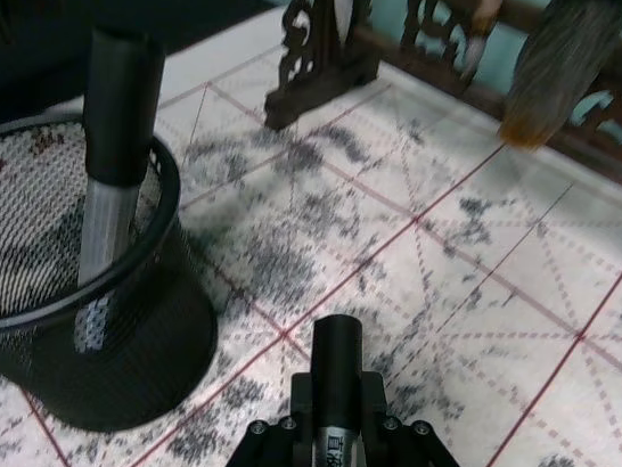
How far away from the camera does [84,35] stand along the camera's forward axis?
1.253 feet

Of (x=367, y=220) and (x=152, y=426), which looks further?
(x=367, y=220)

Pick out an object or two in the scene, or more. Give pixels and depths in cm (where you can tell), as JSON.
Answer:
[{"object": "mesh pen holder", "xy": [134, 347]}, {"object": "marker", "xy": [335, 359], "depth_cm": 16.1}]

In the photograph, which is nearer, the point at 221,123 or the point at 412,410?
the point at 412,410

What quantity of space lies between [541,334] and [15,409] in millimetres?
234

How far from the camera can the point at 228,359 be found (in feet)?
0.66

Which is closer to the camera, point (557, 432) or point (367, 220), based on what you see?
point (557, 432)

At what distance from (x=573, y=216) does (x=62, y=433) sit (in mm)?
276

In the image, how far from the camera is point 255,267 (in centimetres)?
23.0

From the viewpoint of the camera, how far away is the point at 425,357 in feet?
0.66

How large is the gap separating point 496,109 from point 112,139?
178mm

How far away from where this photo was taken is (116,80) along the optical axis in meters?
0.12

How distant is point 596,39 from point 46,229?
25.3 cm

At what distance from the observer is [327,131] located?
0.981ft

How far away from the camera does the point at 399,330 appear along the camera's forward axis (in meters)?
0.21

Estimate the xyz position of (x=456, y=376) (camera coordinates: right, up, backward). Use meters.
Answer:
(0.064, -0.063, -0.194)

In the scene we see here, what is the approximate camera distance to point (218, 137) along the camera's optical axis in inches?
11.63

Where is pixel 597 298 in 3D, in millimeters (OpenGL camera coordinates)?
(142, -32, -218)
